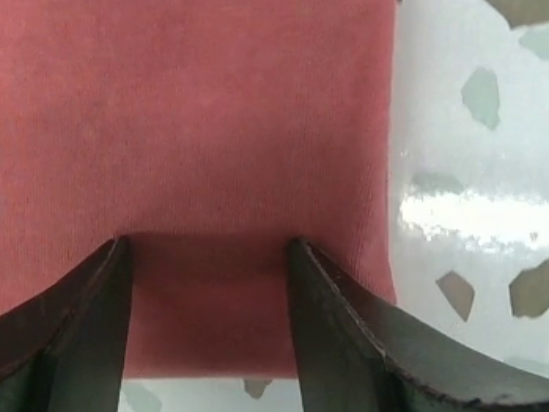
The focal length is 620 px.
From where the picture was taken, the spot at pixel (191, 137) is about 14 centimeters away.
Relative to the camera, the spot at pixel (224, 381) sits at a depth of 17 centimeters.
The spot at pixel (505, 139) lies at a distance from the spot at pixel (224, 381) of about 9 centimeters.
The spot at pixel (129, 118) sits 14 centimeters from the camera.
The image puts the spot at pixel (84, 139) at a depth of 14 centimeters.
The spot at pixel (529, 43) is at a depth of 14 centimeters.
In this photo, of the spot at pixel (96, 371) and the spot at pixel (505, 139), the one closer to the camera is the spot at pixel (96, 371).
